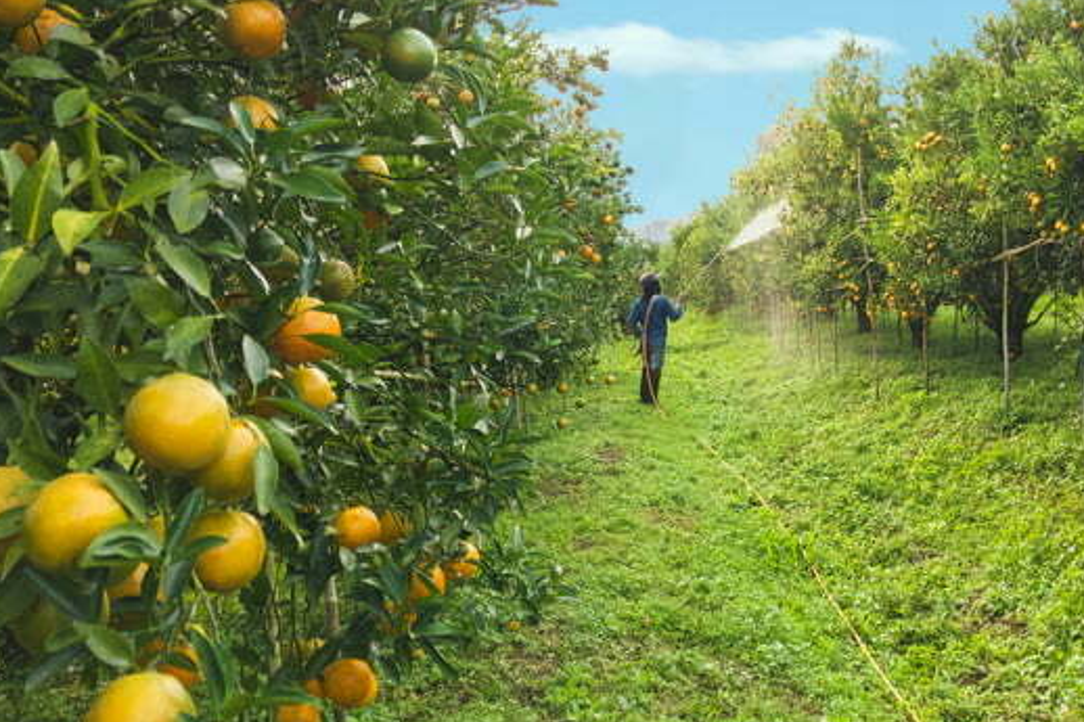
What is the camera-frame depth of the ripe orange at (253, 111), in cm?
138.1
